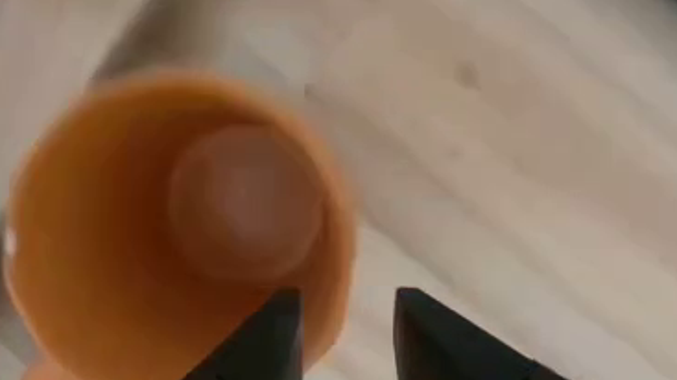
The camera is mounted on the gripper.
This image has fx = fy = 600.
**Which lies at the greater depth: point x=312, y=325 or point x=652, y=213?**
point x=652, y=213

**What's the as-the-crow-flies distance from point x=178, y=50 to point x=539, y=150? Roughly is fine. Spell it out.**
fifteen centimetres

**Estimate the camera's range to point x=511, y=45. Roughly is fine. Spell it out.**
twenty-three centimetres

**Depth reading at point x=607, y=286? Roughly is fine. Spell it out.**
twenty-three centimetres

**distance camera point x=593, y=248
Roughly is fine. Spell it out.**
twenty-three centimetres

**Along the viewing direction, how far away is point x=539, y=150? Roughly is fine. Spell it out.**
twenty-three centimetres

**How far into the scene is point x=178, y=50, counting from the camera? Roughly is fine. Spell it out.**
twenty-four centimetres

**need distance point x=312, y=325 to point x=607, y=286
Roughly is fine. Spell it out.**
thirteen centimetres

